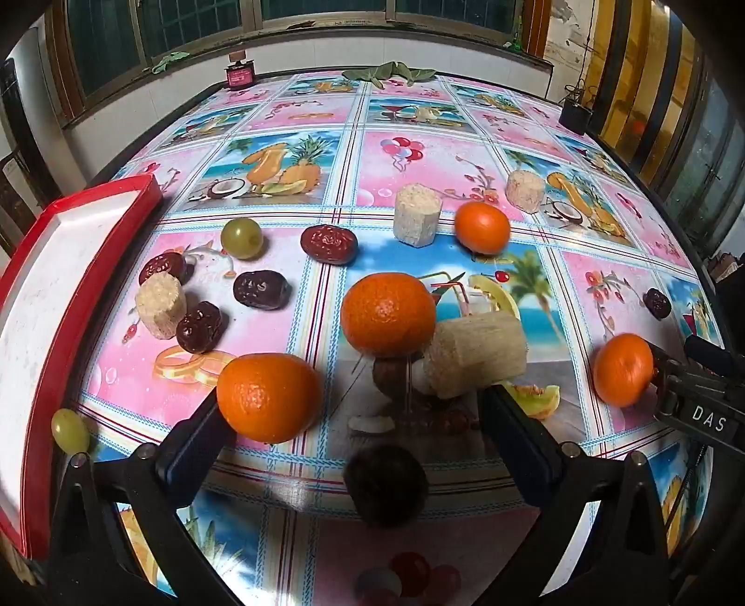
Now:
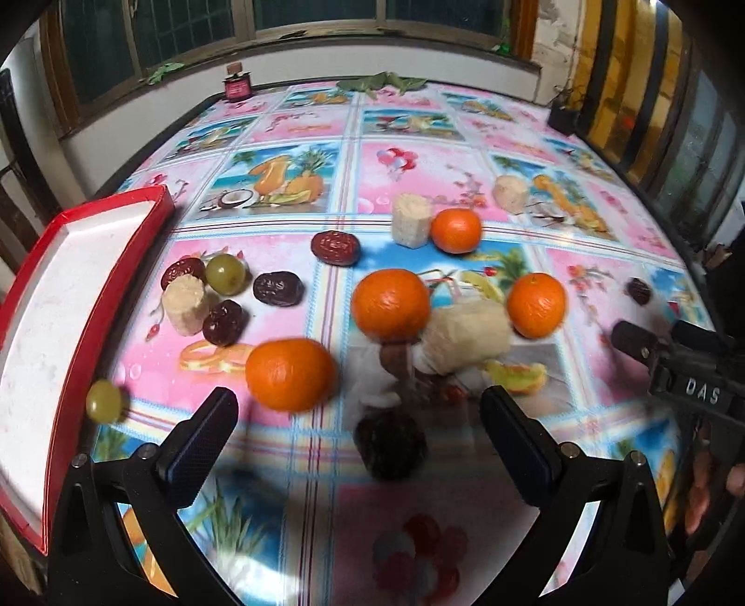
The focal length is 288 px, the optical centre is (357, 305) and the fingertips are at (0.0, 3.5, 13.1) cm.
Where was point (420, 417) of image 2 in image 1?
[416, 446]
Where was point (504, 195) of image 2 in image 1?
[518, 192]
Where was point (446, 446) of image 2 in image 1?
[443, 480]
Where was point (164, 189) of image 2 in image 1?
[150, 178]
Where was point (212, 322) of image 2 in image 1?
[185, 327]
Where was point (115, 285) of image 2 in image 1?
[94, 280]
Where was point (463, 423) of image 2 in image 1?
[465, 454]
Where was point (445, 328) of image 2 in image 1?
[451, 345]
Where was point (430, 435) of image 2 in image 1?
[426, 466]
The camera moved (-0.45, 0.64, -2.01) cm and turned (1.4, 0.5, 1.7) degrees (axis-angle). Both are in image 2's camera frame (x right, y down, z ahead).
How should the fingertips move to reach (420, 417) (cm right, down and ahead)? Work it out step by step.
Same point in image 1: (416, 446)
Lens distortion: too large to triangulate
Estimated depth ≈ 12.1 cm
Right of the camera ≈ 2.8 cm
Down from the camera ≈ 5.0 cm
Offset = (right, down, depth) - fingertips = (2.8, 5.0, 12.1) - (0.0, 3.5, 13.1) = (2.8, 1.5, -1.0) cm
If I closed now, would that point be between the fingertips? maybe
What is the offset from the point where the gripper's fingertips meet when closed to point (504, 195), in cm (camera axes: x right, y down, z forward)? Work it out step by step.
Same point in image 1: (518, 192)
Lens distortion: too large to triangulate
Estimated depth ≈ 20.0 cm
Right of the camera ≈ 12.0 cm
Down from the camera ≈ -9.0 cm
Offset = (right, down, depth) - fingertips = (12.0, -9.0, 20.0) - (0.0, 3.5, 13.1) = (12.0, -12.5, 6.9) cm
If I closed now, would that point be between the fingertips? no
